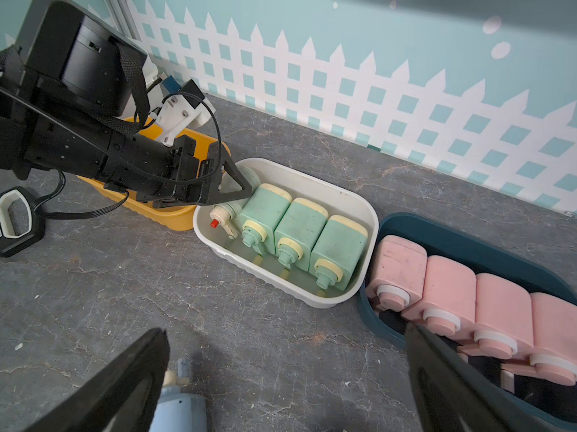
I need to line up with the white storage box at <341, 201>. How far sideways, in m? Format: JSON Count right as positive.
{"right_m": 0.088}
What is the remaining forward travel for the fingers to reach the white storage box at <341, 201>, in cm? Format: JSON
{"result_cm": 29.0}
